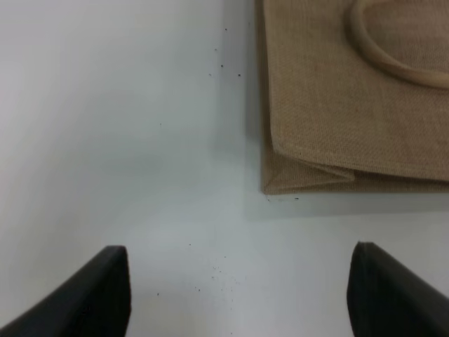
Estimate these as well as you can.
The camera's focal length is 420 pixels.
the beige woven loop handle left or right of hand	right
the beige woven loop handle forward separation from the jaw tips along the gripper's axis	12.8in
